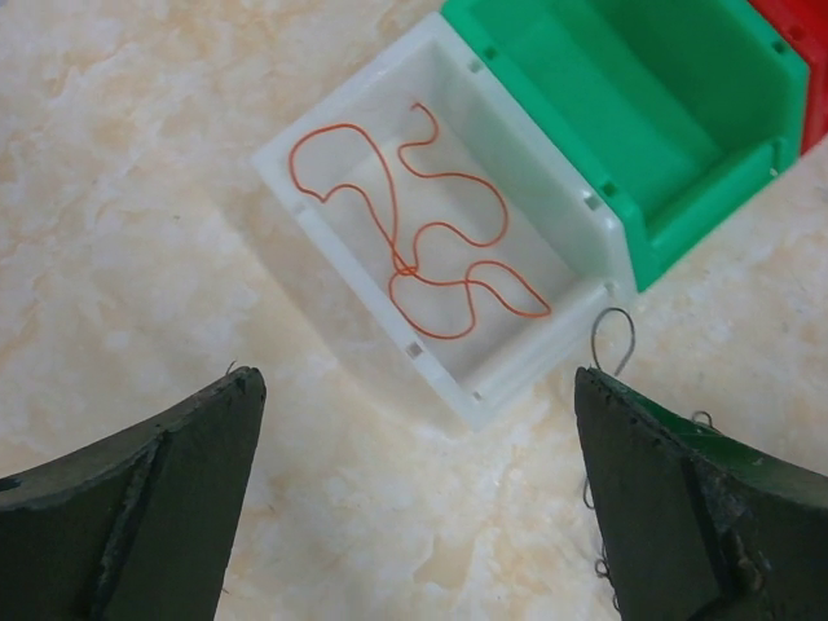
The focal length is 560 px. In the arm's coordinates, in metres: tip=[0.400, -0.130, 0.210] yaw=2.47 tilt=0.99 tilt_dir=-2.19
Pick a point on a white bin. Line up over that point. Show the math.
White bin: at (562, 246)
Going straight down, the gripper lands at: (435, 381)
Error right in the picture ~ 0.071 m
Error up in the picture ~ 0.078 m
Picture right, in the arm's axes = (cos(yaw), sin(yaw)) = (cos(2.47), sin(2.47)) = (-0.783, 0.622)
Picture up, in the arm's axes = (-sin(yaw), cos(yaw)) = (-0.622, -0.783)
Move = error right * picture right + error up * picture up = 0.071 * (-0.783, 0.622) + 0.078 * (-0.622, -0.783) = (-0.104, -0.017) m
New position = tip + move = (0.400, -0.130) + (-0.104, -0.017) = (0.296, -0.147) m
Distance to move = sqrt((-0.104)**2 + (-0.017)**2) = 0.105 m
Lined up before the move (within 0.02 m)? 0.105 >= 0.02, so no
